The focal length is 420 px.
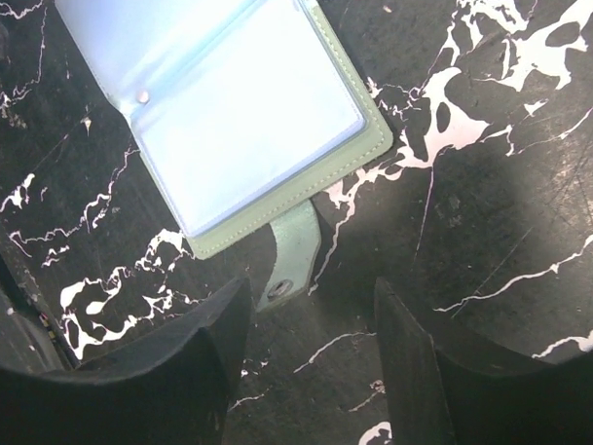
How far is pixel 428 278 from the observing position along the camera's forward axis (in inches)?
6.24

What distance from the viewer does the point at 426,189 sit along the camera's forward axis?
154 millimetres

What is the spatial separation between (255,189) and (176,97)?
0.052 m

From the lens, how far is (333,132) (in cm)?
15.8

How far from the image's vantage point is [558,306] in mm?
141

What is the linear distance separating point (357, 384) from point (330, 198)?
0.081 meters

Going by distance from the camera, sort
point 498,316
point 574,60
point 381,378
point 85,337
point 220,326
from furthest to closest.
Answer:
point 85,337
point 381,378
point 498,316
point 574,60
point 220,326

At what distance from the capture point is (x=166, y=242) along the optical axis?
20.8 centimetres

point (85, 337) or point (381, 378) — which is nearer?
point (381, 378)

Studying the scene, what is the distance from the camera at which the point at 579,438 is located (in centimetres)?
3.8

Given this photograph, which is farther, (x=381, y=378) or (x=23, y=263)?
(x=23, y=263)

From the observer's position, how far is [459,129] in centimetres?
14.5

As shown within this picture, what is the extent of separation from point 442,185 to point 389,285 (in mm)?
46

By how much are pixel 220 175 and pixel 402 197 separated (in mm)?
75

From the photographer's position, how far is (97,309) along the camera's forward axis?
9.32 inches

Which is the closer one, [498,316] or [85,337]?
[498,316]

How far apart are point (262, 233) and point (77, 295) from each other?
0.128 meters

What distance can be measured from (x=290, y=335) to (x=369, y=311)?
4.0 cm

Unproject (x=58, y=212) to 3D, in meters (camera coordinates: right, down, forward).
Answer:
(-0.130, -0.005, 0.236)

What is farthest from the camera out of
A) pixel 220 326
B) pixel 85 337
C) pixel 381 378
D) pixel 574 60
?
pixel 85 337

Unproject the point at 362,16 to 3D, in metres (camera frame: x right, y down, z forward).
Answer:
(0.024, -0.075, 0.153)

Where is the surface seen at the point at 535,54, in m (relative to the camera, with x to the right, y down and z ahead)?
(0.077, -0.054, 0.132)

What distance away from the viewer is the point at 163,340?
8.9 centimetres
